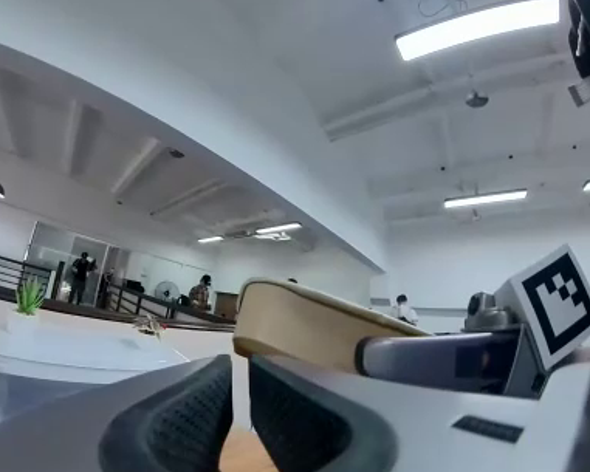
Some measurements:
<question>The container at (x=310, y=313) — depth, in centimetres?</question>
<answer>About 15.1cm from the camera.</answer>
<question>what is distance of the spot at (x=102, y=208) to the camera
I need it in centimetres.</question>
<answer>It's 432.7cm away.</answer>
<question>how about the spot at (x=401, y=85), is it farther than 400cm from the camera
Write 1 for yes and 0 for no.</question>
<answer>0</answer>
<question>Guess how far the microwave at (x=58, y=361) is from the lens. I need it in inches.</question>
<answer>Maybe 8.9in.</answer>
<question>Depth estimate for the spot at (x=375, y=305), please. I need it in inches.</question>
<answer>189.7in.</answer>
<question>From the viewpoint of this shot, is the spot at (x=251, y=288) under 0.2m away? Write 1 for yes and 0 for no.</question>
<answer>1</answer>
